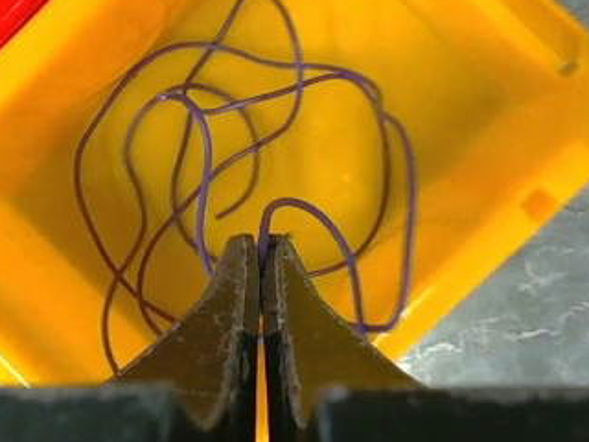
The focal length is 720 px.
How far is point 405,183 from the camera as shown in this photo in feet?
0.798

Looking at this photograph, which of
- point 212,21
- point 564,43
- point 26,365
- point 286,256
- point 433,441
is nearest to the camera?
point 433,441

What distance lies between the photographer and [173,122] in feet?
0.790

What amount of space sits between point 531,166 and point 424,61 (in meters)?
0.078

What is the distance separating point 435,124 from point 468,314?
0.066 m

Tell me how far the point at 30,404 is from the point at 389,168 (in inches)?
8.45

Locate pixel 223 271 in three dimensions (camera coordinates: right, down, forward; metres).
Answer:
(-0.012, 0.008, 0.123)

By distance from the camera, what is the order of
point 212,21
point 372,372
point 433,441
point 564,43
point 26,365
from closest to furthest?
point 433,441
point 372,372
point 26,365
point 564,43
point 212,21

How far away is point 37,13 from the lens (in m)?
0.165

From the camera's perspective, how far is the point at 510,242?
17.0 cm

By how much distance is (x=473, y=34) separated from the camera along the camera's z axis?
21.3 centimetres

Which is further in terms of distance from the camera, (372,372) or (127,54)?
(127,54)

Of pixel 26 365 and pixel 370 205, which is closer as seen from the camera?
pixel 26 365

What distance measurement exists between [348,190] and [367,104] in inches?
1.17

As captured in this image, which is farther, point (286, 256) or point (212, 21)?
point (212, 21)

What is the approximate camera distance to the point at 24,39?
0.165m

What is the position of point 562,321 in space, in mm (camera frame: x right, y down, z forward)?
(92, 34, 253)

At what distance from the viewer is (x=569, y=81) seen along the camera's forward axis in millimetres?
197

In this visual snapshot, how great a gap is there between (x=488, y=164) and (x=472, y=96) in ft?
0.139

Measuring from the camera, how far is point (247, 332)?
0.100 meters

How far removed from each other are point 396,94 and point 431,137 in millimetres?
18

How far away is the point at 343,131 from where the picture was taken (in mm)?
242

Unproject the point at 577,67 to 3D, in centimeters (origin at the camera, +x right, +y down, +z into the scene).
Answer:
(7.8, -4.3, 19.8)
